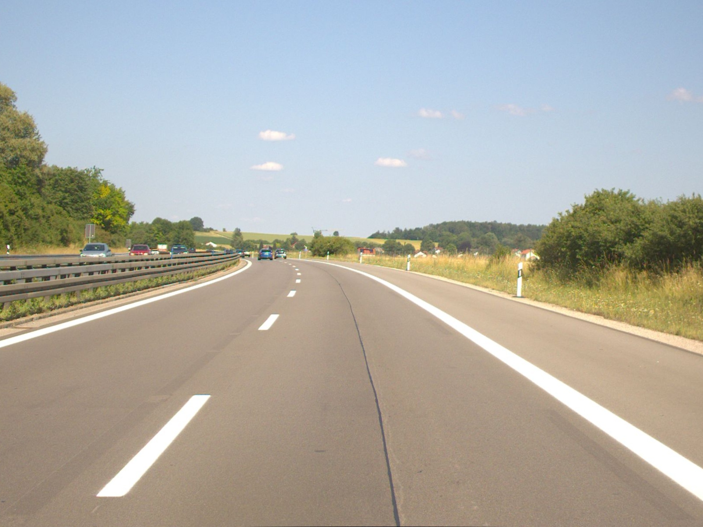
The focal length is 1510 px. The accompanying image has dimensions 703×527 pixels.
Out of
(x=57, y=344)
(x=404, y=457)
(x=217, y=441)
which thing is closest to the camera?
(x=404, y=457)

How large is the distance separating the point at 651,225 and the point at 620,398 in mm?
32239

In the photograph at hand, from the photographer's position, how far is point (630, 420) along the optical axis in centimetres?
1316

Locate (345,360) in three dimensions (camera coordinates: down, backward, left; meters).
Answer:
(1.25, -19.47, 0.08)

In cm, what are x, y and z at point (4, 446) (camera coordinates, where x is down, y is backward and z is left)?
(135, -1121, 258)

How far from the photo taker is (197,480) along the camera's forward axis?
377 inches

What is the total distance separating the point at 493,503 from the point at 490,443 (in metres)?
2.42

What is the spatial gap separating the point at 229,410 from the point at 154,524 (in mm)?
5438

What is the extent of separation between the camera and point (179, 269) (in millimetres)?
53808

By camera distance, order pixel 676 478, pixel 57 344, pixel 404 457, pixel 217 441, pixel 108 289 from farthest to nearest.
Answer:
pixel 108 289 > pixel 57 344 > pixel 217 441 > pixel 404 457 > pixel 676 478

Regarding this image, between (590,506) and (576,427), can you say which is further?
(576,427)

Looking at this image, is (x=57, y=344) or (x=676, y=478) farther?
(x=57, y=344)

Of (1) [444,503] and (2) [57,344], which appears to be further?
(2) [57,344]

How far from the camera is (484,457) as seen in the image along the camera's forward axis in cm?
1079

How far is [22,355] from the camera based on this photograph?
64.2 feet

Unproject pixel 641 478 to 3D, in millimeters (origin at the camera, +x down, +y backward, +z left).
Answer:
(1399, -9856, -1902)

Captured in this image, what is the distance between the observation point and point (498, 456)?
10848 mm

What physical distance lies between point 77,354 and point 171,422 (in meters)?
7.52

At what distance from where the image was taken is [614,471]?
10.3m

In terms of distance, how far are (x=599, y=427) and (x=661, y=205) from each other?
3698 centimetres

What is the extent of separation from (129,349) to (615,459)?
11.5 meters

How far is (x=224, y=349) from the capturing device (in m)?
21.2

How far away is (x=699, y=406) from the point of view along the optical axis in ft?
47.7
